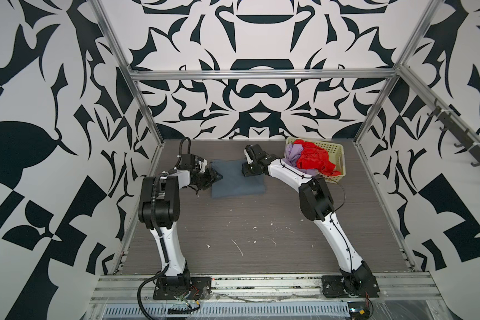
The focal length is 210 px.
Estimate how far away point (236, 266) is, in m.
0.80
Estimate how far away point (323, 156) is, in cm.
104.1
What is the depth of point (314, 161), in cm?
95.8
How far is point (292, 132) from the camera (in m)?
1.25
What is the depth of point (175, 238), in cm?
62.6
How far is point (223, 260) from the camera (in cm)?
82.1
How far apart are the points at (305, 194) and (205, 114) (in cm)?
74.8
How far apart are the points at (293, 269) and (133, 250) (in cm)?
65.5
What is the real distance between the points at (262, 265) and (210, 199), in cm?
37.2
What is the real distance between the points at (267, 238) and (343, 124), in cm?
78.2
